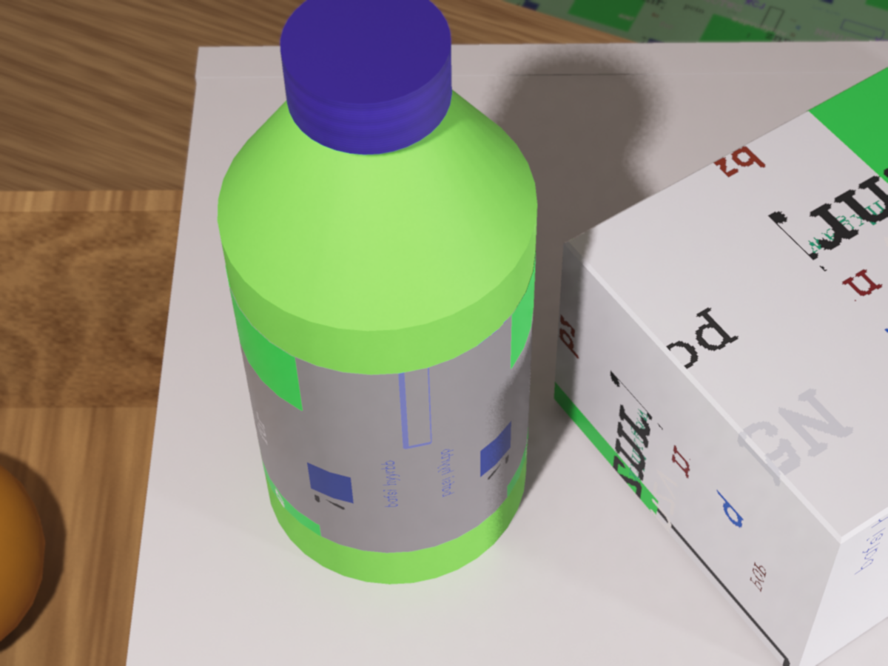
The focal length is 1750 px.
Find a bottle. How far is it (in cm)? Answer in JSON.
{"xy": [383, 297], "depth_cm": 32.0}
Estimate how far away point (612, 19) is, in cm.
197.6
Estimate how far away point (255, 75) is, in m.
0.50
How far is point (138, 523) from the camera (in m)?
0.58
